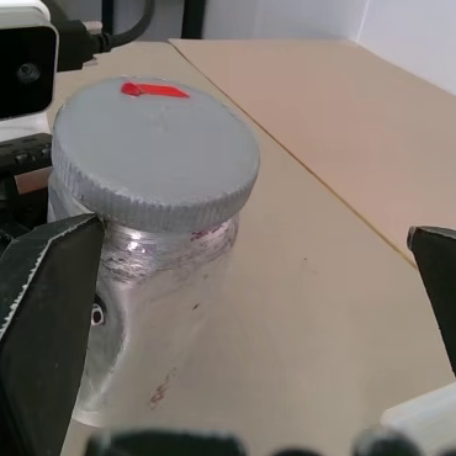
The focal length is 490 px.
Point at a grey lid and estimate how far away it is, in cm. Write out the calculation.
Pixel: (153, 162)
Edges: (53, 154), (258, 154)
Apparent span = 258 - 53 = 205 px
Actual span ≈ 5.0 cm
Distance = focal length × actual span / apparent span = 490 × 5.0 / 205 = 12.0 cm
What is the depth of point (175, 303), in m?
0.130
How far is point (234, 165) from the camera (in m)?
0.120
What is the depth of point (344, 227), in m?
0.424
